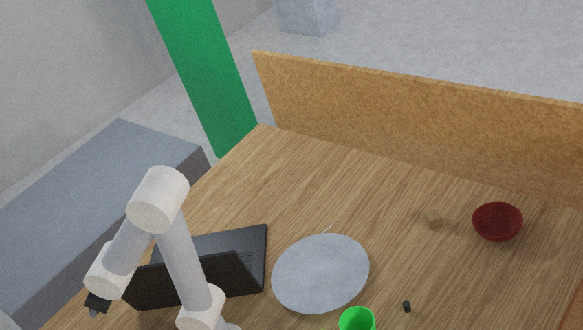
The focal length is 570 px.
measured distance the point at (119, 205) to the block @ (434, 219) - 1.2 metres
distance the point at (485, 317) to the plate @ (320, 273) - 0.4 metres
the point at (304, 251) to the laptop @ (216, 268) dist - 0.3 metres
the laptop @ (216, 268) depth - 1.3 metres
the plate @ (320, 273) depth (from camera) - 1.4 metres
